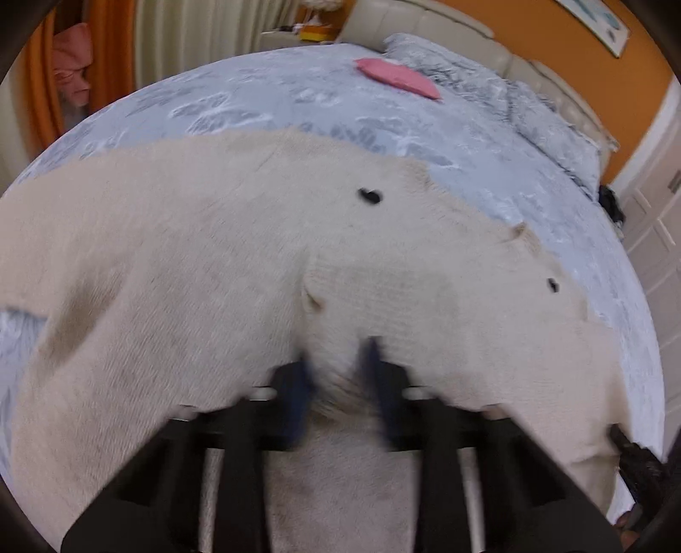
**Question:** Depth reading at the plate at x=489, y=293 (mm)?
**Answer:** Not in the image.

